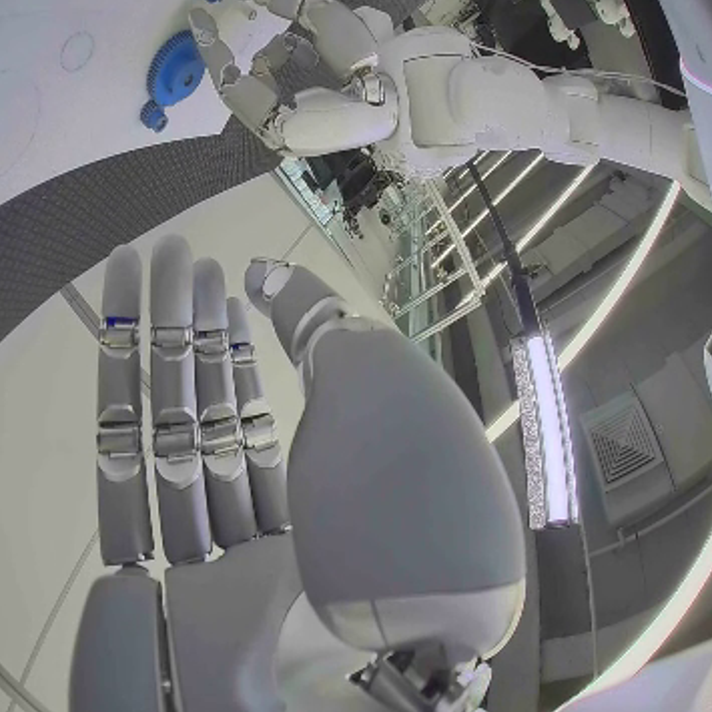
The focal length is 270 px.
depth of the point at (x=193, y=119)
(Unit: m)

0.226

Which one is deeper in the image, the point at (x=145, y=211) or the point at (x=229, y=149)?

point at (x=229, y=149)

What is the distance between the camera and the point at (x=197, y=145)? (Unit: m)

0.275

